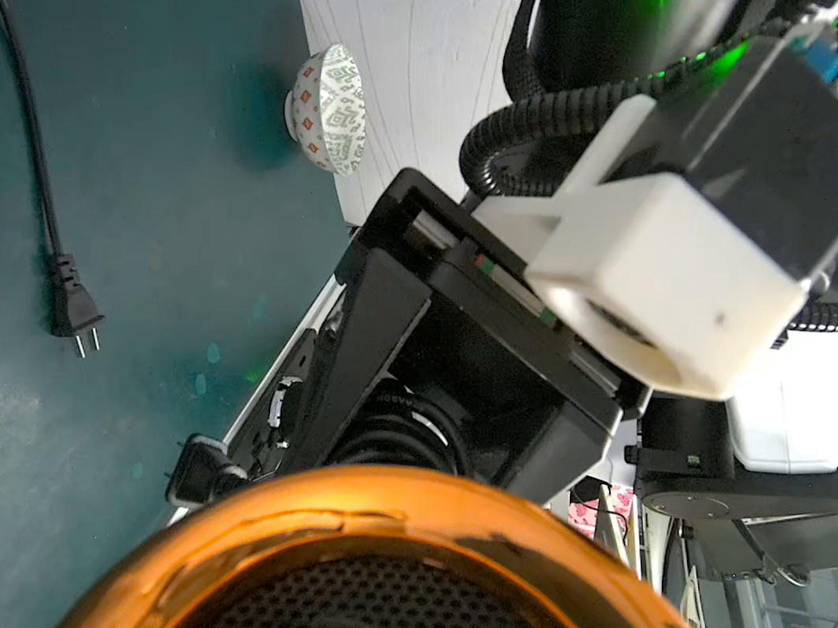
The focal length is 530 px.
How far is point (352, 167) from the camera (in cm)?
57.1
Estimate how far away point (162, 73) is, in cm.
37.8
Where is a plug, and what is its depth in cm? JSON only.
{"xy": [76, 314], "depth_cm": 31.2}
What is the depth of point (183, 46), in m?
0.40
